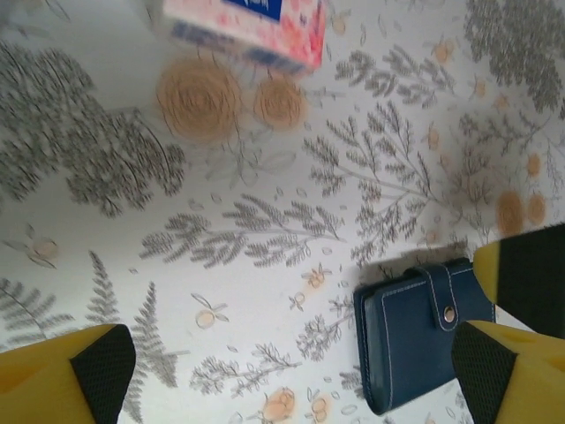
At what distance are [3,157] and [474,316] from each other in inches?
10.57

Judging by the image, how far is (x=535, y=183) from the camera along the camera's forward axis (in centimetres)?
30.0

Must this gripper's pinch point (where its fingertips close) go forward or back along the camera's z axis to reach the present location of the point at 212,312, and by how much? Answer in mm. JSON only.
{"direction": "forward", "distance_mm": 72}

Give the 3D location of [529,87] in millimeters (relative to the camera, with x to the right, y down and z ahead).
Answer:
(211, -109, 295)

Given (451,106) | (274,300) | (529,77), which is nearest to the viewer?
(274,300)

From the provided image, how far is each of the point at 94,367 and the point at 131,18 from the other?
0.142 meters

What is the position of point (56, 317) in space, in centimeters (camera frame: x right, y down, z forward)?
(-9.2, 4.2, 13.6)

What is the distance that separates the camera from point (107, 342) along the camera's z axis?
0.269 ft

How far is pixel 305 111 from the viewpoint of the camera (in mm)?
190

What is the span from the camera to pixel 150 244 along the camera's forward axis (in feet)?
0.501

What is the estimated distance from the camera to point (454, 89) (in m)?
0.249

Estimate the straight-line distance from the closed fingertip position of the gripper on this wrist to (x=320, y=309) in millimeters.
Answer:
104

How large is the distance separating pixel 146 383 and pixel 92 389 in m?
0.086

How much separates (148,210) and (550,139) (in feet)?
1.145

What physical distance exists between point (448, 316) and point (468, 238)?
7.4 centimetres

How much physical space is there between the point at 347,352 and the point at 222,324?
0.266ft

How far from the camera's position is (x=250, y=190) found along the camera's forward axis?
175 millimetres

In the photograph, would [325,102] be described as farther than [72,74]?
Yes

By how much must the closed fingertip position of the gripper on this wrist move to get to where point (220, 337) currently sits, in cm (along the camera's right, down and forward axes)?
(-3.4, 2.7, 7.4)

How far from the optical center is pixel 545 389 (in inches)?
2.40

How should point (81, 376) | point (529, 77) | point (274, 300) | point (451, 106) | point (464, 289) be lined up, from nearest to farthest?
1. point (81, 376)
2. point (274, 300)
3. point (464, 289)
4. point (451, 106)
5. point (529, 77)

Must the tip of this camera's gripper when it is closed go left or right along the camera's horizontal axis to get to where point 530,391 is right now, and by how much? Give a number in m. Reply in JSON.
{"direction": "right", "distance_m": 0.045}

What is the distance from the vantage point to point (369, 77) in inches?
8.31

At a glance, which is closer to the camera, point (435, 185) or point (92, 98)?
point (92, 98)

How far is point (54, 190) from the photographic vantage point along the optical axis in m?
0.136

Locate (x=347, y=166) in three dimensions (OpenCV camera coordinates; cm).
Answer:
(3.6, -2.7, 20.3)
